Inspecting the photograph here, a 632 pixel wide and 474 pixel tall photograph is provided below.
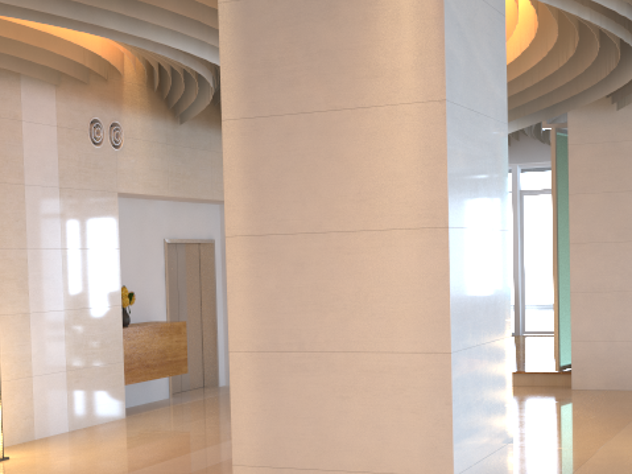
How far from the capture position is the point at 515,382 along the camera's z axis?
1573 centimetres

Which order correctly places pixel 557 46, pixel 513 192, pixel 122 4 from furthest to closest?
pixel 513 192 → pixel 557 46 → pixel 122 4

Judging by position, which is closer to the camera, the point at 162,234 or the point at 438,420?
the point at 438,420

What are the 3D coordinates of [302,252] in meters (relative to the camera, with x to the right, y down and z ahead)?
(-0.07, 0.09, 6.17)

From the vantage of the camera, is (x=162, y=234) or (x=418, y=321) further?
(x=162, y=234)

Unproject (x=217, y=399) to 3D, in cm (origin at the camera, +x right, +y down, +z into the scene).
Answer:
(-128, 210, 1499)

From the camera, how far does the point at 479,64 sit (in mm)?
6477

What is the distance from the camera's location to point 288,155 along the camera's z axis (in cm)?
621

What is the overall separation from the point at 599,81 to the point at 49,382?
23.1 feet

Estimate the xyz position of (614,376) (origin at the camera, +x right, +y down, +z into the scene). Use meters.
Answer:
(3.77, 1.78, 14.94)

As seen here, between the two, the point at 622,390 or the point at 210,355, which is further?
the point at 210,355

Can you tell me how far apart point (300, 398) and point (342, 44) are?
185cm

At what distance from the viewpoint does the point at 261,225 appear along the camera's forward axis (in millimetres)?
6266

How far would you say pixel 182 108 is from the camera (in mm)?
14133

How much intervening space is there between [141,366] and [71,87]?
11.0 ft

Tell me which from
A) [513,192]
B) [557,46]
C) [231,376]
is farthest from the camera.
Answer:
[513,192]

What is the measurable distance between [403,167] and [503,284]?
4.15 feet

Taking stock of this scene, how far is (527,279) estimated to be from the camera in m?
23.1

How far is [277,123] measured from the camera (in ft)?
20.5

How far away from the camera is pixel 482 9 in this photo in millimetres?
6555

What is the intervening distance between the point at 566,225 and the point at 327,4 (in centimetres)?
1038

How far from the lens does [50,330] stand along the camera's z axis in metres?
12.1

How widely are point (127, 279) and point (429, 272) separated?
9.03 metres
